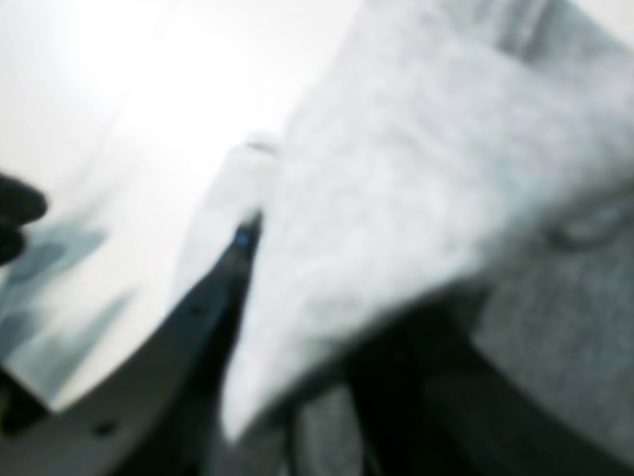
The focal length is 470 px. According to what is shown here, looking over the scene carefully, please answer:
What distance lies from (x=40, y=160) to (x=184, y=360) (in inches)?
13.86

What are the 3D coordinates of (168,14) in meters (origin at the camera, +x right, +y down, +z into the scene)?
(-0.105, -0.157, 0.341)

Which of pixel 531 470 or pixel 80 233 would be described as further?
pixel 80 233

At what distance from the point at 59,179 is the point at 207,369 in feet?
1.062

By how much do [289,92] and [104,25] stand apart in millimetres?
188

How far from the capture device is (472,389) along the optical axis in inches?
2.58

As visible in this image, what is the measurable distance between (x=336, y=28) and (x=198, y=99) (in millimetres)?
95

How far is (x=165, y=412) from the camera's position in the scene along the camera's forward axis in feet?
0.192

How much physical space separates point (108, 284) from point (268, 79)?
0.160 meters

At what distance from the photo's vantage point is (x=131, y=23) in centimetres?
35.4

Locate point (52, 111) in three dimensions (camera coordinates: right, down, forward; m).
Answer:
(-0.203, -0.097, 0.364)

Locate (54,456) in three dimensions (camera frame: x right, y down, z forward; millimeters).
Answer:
(-30, 25, 51)

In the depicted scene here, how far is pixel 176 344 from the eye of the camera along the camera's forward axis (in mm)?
73

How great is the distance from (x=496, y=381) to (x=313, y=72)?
0.239 metres

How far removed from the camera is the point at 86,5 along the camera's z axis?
15.11 inches

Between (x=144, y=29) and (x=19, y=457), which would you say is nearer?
(x=19, y=457)

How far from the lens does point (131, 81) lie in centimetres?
33.6

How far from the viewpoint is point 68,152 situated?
1.126 ft

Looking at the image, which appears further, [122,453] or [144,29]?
[144,29]

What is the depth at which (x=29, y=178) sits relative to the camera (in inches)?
13.99

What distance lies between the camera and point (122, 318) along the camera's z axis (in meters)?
0.281
